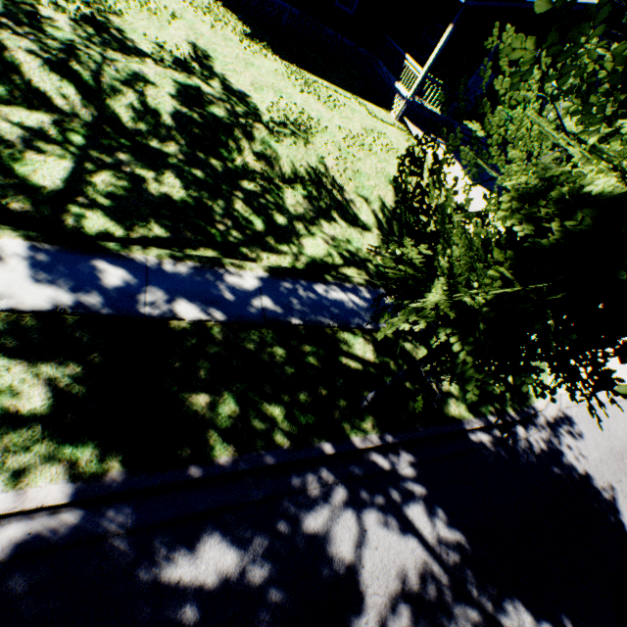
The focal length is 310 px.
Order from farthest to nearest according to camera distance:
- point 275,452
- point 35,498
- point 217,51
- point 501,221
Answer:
point 217,51 → point 275,452 → point 35,498 → point 501,221

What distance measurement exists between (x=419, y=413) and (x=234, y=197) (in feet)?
18.9

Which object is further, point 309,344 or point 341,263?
point 341,263

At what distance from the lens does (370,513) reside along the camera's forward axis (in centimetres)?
423

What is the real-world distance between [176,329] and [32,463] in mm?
2015

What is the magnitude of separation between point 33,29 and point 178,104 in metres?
2.84

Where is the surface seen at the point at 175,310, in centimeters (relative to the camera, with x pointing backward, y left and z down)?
(-460, 202, -5)

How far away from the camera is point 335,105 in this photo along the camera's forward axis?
36.6 feet

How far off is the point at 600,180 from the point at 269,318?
4.29 m

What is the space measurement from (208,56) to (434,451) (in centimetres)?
1157

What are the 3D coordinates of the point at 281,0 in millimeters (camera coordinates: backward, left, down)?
(-14227, 1445, -14204)

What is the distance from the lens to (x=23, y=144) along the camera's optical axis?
5.15m

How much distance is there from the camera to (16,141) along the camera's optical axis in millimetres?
5117

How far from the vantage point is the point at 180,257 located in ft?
17.0

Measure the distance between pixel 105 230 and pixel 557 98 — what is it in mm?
5669

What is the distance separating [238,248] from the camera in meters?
6.07

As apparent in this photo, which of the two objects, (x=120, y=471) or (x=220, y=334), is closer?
(x=120, y=471)

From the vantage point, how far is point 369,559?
12.8 ft

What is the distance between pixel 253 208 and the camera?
6934mm

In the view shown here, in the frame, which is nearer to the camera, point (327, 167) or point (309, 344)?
point (309, 344)

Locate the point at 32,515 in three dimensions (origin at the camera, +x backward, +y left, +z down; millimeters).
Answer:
(-2875, 2574, 1855)

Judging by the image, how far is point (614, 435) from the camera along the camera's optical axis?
8.09 meters

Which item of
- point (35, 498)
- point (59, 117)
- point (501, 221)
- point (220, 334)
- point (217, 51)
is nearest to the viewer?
point (501, 221)
